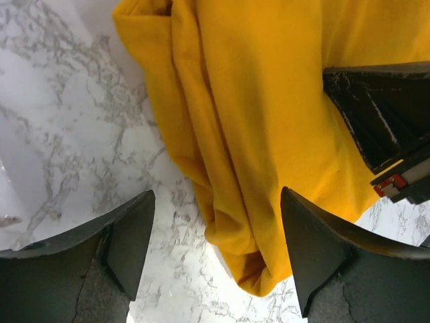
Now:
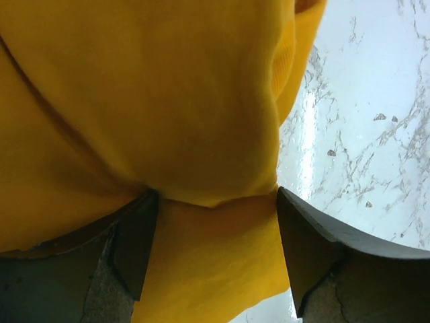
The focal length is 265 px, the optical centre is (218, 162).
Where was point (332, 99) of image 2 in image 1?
out of view
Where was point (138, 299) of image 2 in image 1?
on the gripper
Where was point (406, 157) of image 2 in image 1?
hidden
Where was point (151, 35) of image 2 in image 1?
out of view
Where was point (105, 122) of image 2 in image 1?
out of view
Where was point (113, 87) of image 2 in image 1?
out of view
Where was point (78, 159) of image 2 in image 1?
out of view
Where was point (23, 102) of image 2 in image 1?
out of view
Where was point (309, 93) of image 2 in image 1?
out of view
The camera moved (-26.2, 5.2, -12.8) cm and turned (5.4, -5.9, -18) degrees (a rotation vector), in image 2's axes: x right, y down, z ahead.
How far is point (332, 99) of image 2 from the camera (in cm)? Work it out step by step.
Match in image 1: out of view, so can't triangulate
Estimated depth ~ 22.3 cm
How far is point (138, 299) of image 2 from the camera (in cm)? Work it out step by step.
Match in image 1: it moves with the camera, so can't triangulate
Estimated depth ~ 11.7 cm
